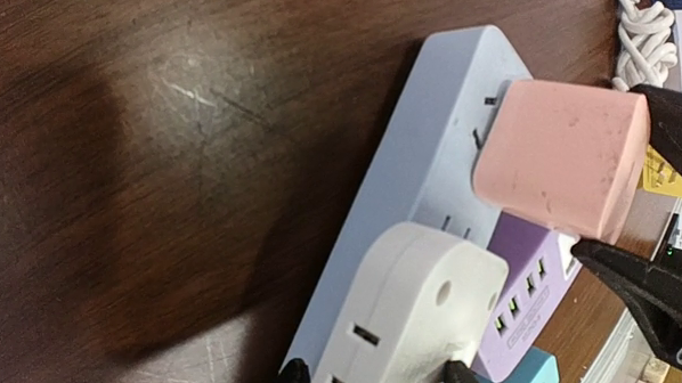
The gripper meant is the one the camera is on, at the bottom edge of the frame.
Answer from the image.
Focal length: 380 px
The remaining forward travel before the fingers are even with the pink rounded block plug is 2.4 cm.
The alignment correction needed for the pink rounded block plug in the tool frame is 4.9 cm to the right and 5.5 cm up.
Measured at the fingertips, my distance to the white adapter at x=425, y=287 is 4.0 cm.
